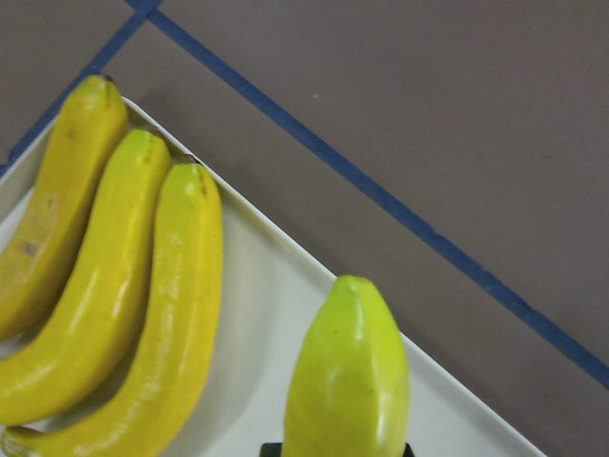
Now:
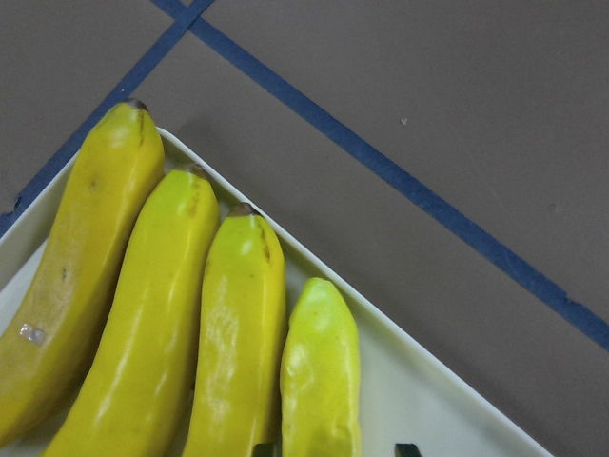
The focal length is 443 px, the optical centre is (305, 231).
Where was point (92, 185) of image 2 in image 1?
[70, 137]
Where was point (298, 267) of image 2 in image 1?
[232, 206]
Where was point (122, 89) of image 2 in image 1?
[93, 65]
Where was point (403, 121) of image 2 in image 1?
[315, 96]
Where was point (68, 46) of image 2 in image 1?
[48, 27]
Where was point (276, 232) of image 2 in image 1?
[213, 178]
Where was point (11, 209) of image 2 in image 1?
[6, 162]
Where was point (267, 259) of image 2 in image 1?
[204, 195]
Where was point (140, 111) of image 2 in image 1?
[107, 82]
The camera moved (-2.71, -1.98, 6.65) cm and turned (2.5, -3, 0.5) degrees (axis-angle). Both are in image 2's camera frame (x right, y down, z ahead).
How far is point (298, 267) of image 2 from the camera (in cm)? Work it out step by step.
In image 1: (232, 206)
Lens distortion: small
Without the rotation = (232, 206) rotated by (-2.5, 3, -0.5) degrees = (256, 226)
Disparity in x = 256 − 298 = -42 px
Pixels from centre = 256 − 305 = -49 px
Depth = (focal length × move right − pixels from centre × move ahead) ÷ disparity = (443 × (-2.71) − (-49) × 6.65) ÷ (-42) = (-1200.53 − (-325.85)) ÷ (-42) = -874.68 ÷ (-42) = 20.8 cm
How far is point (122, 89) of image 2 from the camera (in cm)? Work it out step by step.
In image 1: (93, 65)
Lens distortion: small
Without the rotation = (93, 65) rotated by (-2.5, 3, -0.5) degrees = (122, 92)
Disparity in y = 92 − 89 = 3 px, too small to triangulate
Depth ≈ 23.7 cm
